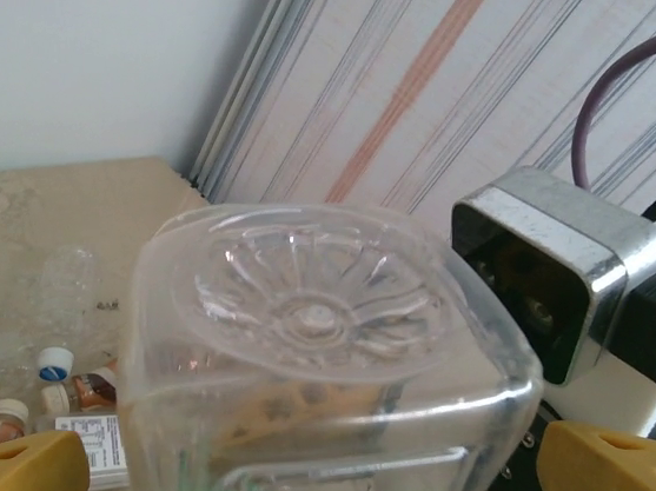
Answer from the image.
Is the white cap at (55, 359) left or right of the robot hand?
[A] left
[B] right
[A] left
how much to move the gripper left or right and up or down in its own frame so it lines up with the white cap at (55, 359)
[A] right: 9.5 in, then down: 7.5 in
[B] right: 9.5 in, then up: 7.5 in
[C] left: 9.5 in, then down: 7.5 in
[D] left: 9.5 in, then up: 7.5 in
[C] left: 9.5 in, then down: 7.5 in
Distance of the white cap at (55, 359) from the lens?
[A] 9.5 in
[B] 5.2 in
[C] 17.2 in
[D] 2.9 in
[C] 17.2 in
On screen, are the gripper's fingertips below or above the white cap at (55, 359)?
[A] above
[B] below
[B] below
